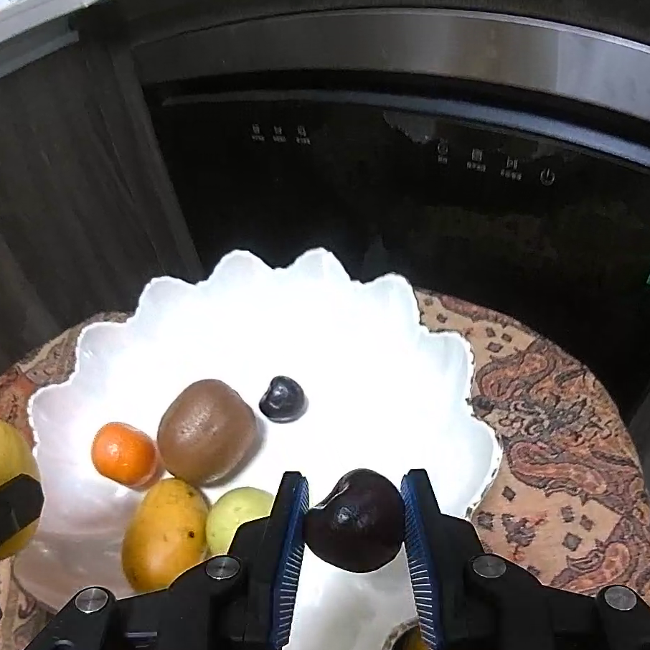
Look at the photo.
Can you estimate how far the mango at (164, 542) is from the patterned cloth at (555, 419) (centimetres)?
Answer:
25.3 centimeters
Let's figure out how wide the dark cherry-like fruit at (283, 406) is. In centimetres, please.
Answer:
2.9 centimeters
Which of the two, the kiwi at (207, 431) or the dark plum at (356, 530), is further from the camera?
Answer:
The kiwi
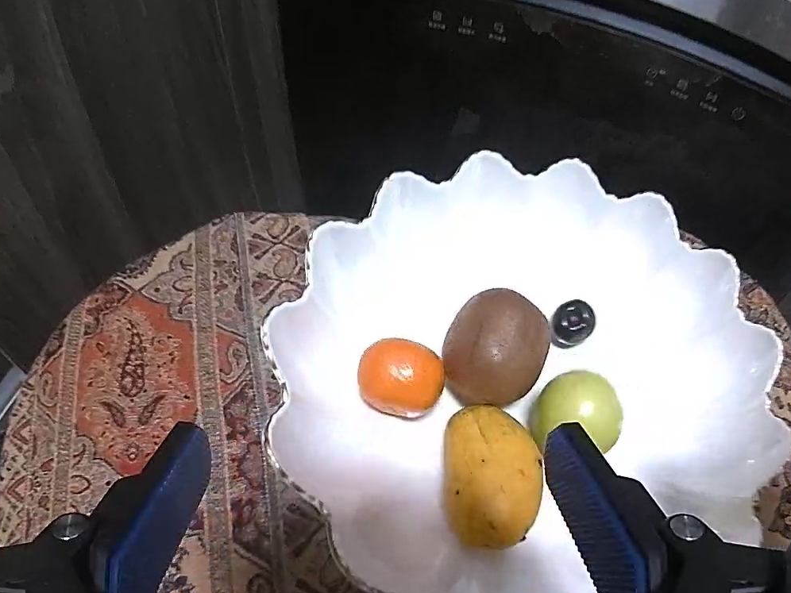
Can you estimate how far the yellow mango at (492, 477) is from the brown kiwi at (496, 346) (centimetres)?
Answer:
6.7 centimeters
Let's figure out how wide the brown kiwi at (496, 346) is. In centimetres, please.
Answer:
5.5 centimeters
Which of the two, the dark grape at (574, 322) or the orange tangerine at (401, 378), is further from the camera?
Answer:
The dark grape
